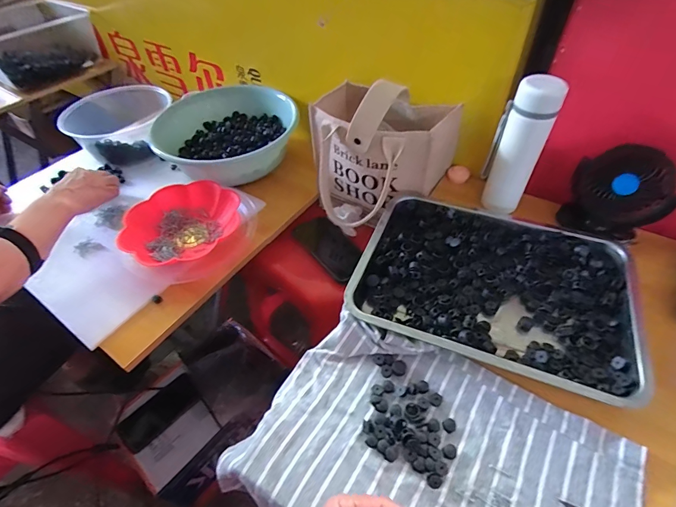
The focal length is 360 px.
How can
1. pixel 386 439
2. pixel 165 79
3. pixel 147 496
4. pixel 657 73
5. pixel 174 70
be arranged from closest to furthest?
pixel 386 439 → pixel 657 73 → pixel 147 496 → pixel 174 70 → pixel 165 79

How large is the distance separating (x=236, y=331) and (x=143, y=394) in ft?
0.748

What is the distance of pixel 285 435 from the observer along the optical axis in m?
0.399

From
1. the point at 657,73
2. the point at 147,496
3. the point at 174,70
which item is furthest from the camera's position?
the point at 174,70

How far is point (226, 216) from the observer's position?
26.01 inches

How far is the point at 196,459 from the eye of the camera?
706 mm

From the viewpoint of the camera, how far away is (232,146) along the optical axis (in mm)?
741

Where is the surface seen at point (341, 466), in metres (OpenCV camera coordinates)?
(0.004, 0.222, 0.379)

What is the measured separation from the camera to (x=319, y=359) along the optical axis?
0.453 m

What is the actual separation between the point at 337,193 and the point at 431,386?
0.394 m

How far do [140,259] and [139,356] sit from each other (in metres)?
0.149

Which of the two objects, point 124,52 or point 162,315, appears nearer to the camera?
point 162,315

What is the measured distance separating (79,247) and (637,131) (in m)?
0.922

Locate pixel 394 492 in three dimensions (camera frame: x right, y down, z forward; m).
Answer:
(0.056, 0.237, 0.361)

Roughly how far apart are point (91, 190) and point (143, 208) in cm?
9.7

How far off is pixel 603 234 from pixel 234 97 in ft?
2.598

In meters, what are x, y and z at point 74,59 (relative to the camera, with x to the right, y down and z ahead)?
(-0.787, -0.579, 1.086)

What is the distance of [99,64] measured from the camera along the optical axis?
1.101 m

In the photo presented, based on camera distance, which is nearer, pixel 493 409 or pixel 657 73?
pixel 493 409

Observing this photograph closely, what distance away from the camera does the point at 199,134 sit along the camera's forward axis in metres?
0.815

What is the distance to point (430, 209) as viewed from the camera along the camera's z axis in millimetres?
586

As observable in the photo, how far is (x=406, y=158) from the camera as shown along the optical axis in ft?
1.880
